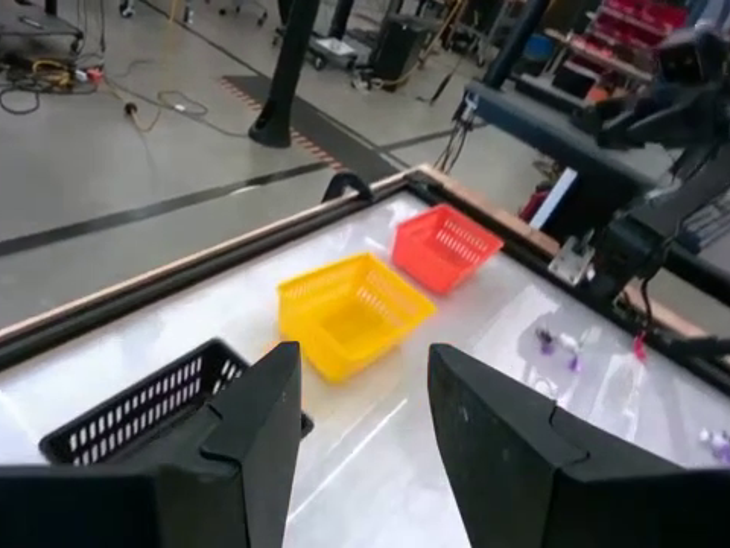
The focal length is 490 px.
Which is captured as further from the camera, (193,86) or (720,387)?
(193,86)

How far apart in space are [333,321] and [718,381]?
0.594m

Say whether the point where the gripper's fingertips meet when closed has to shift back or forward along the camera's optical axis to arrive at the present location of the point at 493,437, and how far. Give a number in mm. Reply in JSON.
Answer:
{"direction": "back", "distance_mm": 34}

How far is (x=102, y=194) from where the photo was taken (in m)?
1.954

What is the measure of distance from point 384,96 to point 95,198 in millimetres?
3025

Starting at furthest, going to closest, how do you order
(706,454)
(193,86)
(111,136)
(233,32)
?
1. (233,32)
2. (193,86)
3. (111,136)
4. (706,454)

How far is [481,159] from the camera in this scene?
3643 millimetres

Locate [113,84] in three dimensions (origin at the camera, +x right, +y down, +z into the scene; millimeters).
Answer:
(-1464, -1102, 2745)

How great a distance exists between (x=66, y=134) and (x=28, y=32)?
38.73 inches

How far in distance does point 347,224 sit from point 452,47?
5678 mm

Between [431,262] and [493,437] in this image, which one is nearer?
[493,437]

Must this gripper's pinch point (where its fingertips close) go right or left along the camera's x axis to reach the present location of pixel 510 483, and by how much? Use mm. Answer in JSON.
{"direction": "right", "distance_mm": 20}

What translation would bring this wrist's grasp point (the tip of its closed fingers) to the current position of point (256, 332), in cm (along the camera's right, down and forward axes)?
(-11.3, 4.0, 38.9)

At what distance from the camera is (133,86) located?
9.243ft

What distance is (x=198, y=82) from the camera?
319.1 cm

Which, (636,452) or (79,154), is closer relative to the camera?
(636,452)

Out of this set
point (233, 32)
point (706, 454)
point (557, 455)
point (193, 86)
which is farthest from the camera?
point (233, 32)

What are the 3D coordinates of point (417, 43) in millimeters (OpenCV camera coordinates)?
(452, -2031, 4410)

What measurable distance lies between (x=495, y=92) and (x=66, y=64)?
2.563m

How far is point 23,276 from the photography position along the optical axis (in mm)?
1477

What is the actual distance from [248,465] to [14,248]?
6.230 ft

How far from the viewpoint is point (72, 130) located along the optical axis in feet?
7.320

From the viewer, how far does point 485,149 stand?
3.828m

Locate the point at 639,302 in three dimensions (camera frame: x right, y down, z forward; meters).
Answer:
(0.449, 0.047, 0.849)

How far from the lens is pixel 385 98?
14.198 feet

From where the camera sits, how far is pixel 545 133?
111.5cm

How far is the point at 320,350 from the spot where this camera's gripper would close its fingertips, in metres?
0.367
